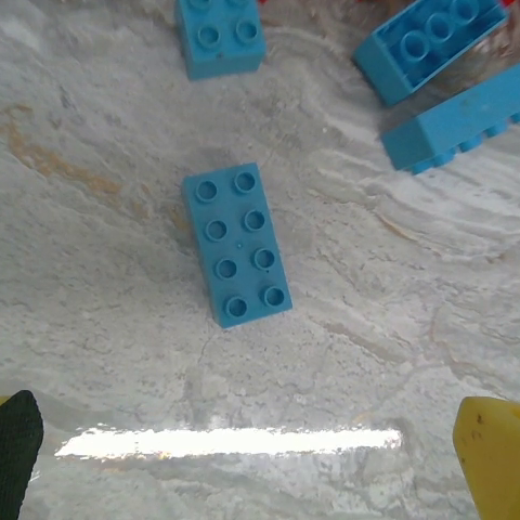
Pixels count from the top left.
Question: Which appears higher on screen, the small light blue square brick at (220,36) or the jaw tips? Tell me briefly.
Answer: In the camera image, the small light blue square brick at (220,36) appears higher than the jaw tips.

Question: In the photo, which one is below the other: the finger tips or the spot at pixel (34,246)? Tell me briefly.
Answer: In the photo, the finger tips are below the spot at pixel (34,246).

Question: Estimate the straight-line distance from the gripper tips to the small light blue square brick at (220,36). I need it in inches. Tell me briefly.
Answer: The gap is 5.8 inches.

